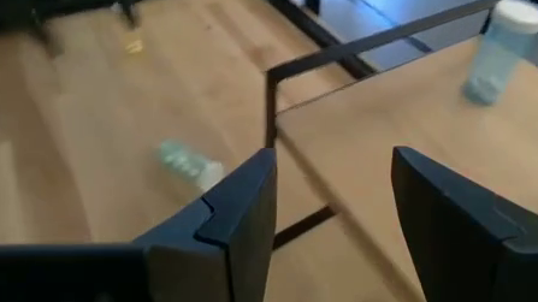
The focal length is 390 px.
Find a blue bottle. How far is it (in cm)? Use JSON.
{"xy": [519, 17], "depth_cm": 20.9}
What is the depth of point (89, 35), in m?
0.508
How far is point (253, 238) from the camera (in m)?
0.074
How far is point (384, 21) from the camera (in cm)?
229.8
